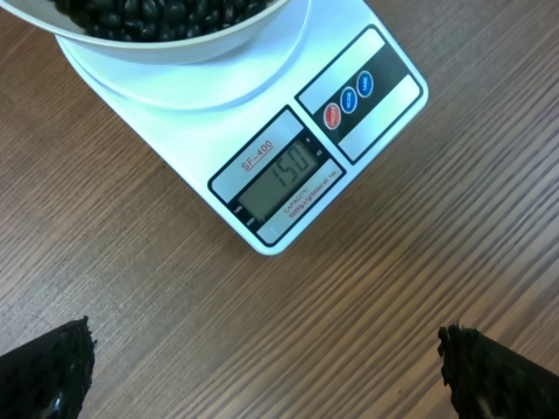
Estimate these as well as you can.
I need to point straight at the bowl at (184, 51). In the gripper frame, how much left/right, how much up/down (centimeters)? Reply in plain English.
The sideways and vertical offset from the gripper's axis to the bowl at (184, 51) is 3.4 cm to the left and 6.3 cm up.

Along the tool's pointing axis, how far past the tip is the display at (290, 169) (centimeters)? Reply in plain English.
The fingertips would draw level with the display at (290, 169) after a forward move of 14.4 cm.

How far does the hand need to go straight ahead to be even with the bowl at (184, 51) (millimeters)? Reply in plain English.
The gripper's remaining advance to be level with the bowl at (184, 51) is 83 mm.

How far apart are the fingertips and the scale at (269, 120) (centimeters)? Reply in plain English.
Measured from the fingertips, the scale at (269, 120) is 15.3 cm away.

